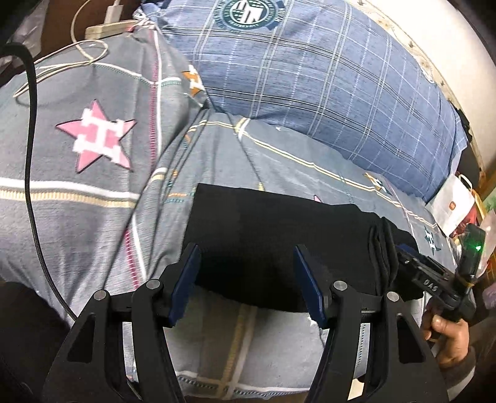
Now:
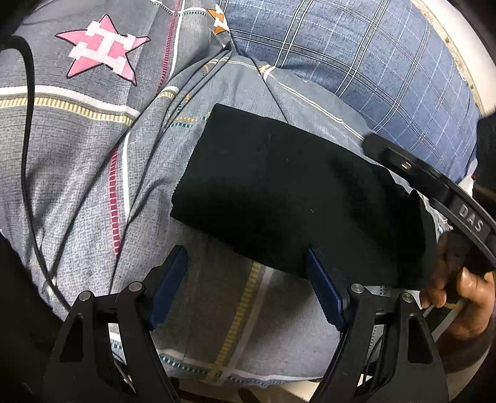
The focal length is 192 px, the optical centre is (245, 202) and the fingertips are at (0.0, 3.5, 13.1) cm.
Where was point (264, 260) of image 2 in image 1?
[254, 301]
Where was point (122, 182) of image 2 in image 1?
[137, 256]
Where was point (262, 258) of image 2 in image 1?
[252, 299]
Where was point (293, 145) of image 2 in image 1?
[266, 205]
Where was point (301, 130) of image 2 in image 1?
[271, 193]
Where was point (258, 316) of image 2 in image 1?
[250, 343]
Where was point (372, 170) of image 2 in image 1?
[337, 210]
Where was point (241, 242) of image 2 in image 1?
[233, 289]
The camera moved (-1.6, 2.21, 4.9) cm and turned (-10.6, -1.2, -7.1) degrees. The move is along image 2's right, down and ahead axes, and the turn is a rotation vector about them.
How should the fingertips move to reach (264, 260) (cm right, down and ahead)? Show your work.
Same point in image 1: (254, 301)
Lens distortion: too large to triangulate
Depth by eye ≈ 12.1 cm
Right of the camera ≈ 1.3 cm
Down from the camera ≈ 3.8 cm
From the fingertips = (right, down, depth) - fingertips = (1.3, 3.8, 12.1) - (0.0, 3.5, 13.1) = (1.3, 0.3, -1.0) cm
If I closed now, would that point be between the fingertips? yes
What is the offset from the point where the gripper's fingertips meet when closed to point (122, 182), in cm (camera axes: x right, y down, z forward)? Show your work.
Same point in image 1: (137, 256)
Lens distortion: too large to triangulate
Depth by eye ≈ 11.2 cm
Right of the camera ≈ -8.4 cm
Down from the camera ≈ -1.4 cm
From the fingertips = (right, down, depth) - fingertips = (-8.4, -1.4, 11.2) - (0.0, 3.5, 13.1) = (-8.4, -4.9, -1.9) cm
If I closed now, would that point be between the fingertips? no
